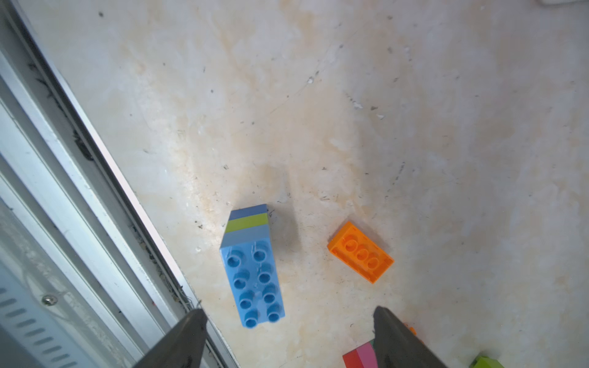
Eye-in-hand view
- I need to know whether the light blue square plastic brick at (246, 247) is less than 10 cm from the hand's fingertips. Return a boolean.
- true
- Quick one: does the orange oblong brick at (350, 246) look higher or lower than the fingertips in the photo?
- higher
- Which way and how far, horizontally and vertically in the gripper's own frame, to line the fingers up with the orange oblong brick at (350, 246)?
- 5.7 cm to the right / 4.2 cm down
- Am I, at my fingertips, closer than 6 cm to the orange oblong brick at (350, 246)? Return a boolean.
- false
